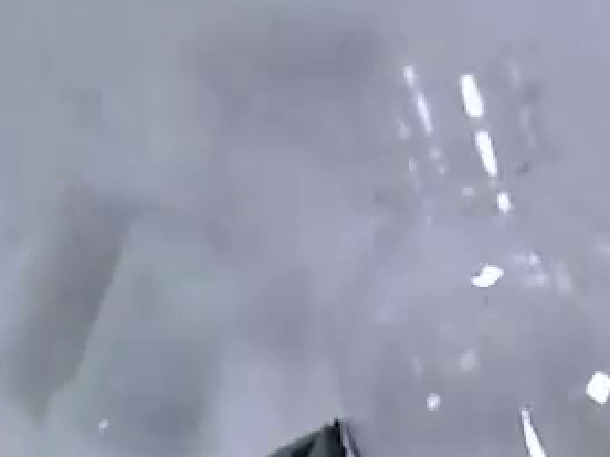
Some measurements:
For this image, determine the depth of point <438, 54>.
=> Approximately 12.3 cm.
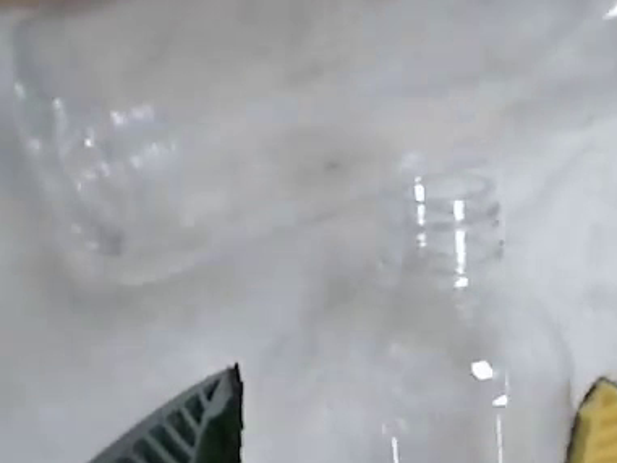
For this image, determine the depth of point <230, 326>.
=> Approximately 14.8 cm.
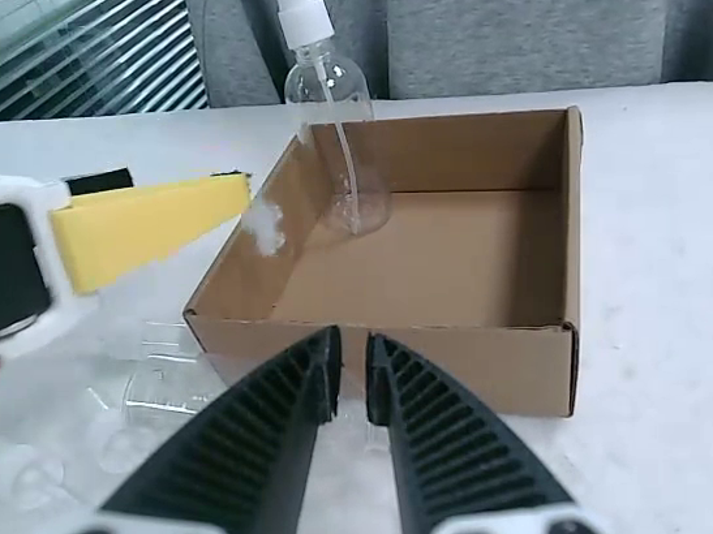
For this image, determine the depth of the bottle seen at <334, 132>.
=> Approximately 34.4 cm.
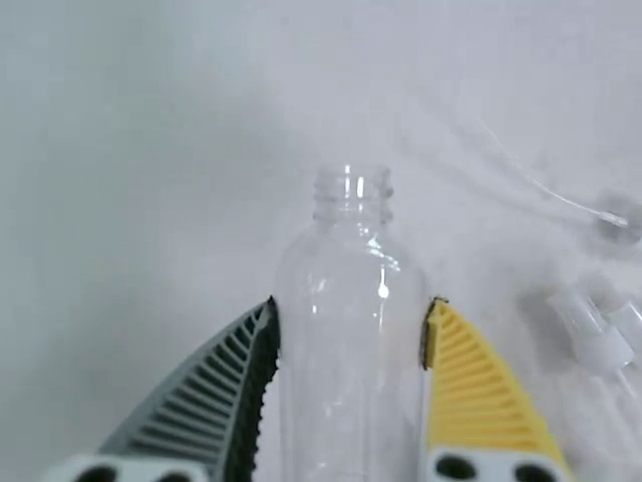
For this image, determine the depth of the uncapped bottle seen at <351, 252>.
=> Approximately 12.9 cm.
